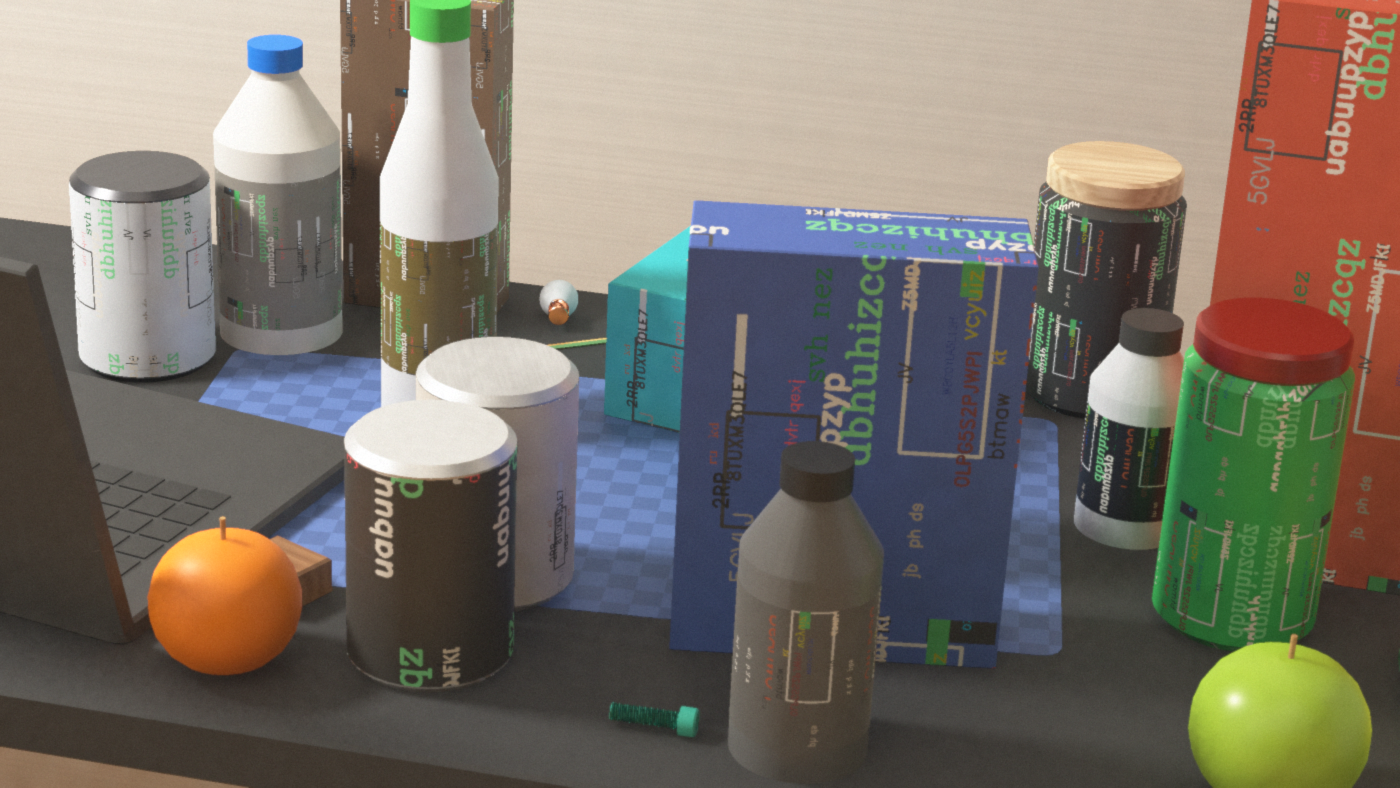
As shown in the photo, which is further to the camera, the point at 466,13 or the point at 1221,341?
the point at 466,13

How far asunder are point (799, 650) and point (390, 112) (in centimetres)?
53.8

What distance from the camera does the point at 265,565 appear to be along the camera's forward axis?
1.113 meters

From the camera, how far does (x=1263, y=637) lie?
1.184m

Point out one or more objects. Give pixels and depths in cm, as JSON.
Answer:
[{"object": "bolt", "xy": [658, 717], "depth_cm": 110.3}, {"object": "can", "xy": [143, 265], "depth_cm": 137.6}]

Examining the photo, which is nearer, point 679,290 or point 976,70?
point 679,290

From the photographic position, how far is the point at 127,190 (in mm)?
1364

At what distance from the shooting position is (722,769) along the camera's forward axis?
108.3 cm

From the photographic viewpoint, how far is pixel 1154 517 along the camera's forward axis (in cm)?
127.6

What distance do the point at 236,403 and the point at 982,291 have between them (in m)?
0.474

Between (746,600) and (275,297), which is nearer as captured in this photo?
(746,600)

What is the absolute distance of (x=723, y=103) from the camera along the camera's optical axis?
1710 millimetres

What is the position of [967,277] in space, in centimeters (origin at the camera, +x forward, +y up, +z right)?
(109.0, 4.9, 11.3)

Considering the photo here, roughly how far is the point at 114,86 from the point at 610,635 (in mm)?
791

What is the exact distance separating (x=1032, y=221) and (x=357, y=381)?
1.646ft

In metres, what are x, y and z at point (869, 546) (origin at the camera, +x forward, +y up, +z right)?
(1.051, -0.062, 0.069)

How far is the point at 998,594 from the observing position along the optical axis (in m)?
1.152

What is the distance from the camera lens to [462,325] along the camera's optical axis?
132.5cm
